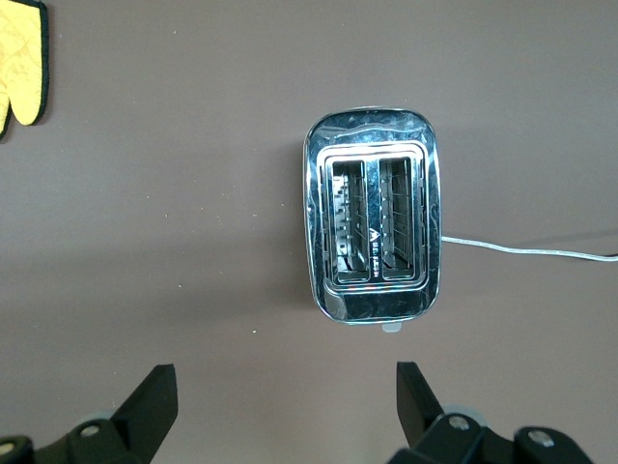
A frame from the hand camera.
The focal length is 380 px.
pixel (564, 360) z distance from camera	631 millimeters
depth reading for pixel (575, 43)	568 millimeters
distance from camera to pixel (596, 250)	607 millimeters
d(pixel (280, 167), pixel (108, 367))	452 millimeters
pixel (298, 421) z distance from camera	650 millimeters
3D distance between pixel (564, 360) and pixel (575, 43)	511 millimeters
